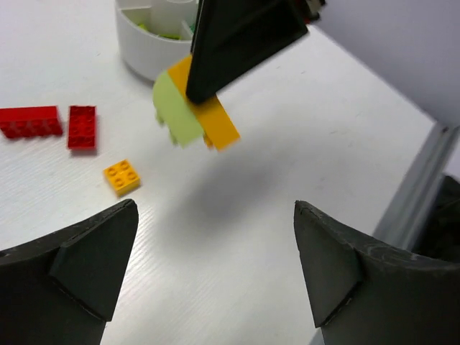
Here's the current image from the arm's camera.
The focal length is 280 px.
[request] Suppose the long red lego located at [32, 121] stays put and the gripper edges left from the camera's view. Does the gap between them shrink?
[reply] yes
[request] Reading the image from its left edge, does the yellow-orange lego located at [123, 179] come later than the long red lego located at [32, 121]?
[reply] yes
